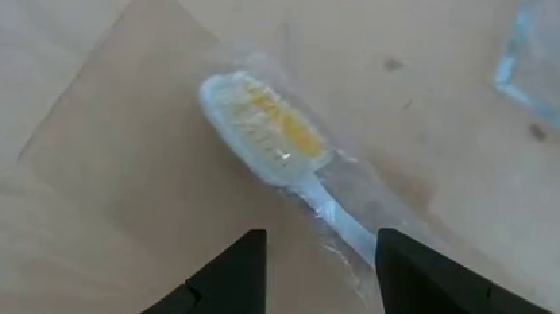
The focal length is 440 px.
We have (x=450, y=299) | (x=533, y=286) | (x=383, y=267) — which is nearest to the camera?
(x=450, y=299)

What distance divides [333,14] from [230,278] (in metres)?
0.071

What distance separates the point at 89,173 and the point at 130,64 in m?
0.028

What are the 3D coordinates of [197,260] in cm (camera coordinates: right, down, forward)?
(-2.1, 2.6, 11.1)

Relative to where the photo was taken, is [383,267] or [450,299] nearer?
[450,299]

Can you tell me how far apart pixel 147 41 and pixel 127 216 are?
0.142 feet

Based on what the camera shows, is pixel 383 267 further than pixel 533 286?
No

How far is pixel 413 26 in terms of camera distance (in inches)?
4.48

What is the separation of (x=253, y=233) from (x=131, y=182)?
0.033 meters

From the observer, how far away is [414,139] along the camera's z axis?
0.380 feet

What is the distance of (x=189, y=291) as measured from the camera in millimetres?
71

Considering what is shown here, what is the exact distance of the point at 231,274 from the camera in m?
0.078

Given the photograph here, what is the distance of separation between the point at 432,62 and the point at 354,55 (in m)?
0.021

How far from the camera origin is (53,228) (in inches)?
4.17

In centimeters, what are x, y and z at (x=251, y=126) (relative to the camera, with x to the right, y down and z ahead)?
(-0.7, -0.7, 10.5)

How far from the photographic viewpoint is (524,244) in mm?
122

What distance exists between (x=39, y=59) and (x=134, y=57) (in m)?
0.022

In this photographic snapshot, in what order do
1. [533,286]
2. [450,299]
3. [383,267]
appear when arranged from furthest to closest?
[533,286], [383,267], [450,299]

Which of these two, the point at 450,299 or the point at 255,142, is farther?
the point at 255,142

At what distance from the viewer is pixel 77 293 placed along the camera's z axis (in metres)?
0.108

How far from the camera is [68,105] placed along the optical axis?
105 mm

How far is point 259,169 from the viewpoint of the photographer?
10.6 cm

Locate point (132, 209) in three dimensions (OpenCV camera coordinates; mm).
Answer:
(-36, 13, 108)
